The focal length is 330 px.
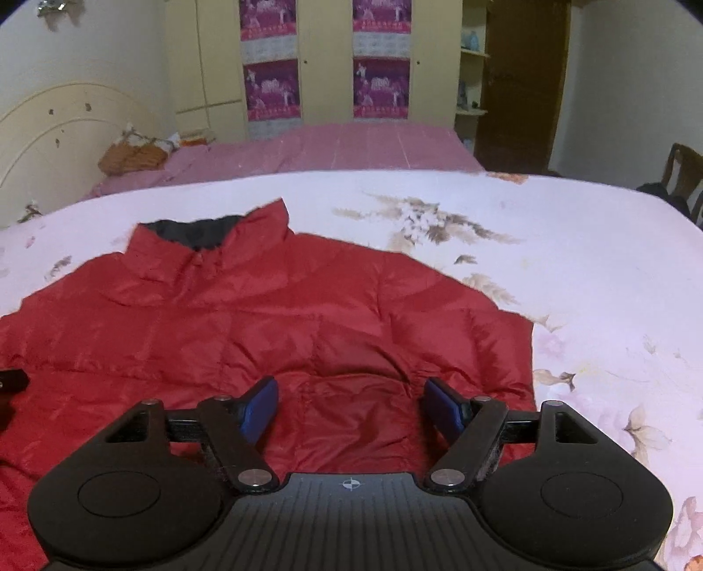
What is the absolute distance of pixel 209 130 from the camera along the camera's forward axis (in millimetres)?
1975

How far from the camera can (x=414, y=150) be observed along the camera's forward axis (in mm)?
1324

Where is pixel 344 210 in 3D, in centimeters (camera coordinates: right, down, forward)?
(-1.1, -11.0, 37.7)

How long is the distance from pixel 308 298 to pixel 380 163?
1.106 metres

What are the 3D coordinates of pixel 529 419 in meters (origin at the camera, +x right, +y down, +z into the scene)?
(0.052, 0.034, 0.083)

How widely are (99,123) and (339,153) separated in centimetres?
128.1

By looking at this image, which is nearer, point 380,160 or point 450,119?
point 380,160

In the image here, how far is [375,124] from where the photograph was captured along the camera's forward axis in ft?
5.500

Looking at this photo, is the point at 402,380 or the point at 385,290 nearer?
the point at 402,380

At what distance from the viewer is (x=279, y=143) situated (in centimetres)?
143.8

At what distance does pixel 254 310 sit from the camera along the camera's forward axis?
0.232 metres

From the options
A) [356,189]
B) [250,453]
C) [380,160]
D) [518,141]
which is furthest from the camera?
[518,141]

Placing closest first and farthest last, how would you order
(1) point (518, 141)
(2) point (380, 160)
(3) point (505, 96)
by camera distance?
(2) point (380, 160) → (3) point (505, 96) → (1) point (518, 141)

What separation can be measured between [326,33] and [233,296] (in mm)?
2178

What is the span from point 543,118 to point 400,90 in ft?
4.839

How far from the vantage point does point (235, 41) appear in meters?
1.552

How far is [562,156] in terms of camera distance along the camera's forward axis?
245.7 centimetres

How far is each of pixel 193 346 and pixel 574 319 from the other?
29.6 centimetres

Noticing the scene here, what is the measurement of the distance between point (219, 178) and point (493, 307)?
1.326 metres

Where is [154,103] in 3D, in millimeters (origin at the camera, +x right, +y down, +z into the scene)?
(-1298, -1306, 1550)

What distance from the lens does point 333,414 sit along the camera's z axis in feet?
0.515

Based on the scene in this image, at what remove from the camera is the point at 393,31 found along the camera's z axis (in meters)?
1.564

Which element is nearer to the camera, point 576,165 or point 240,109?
point 240,109
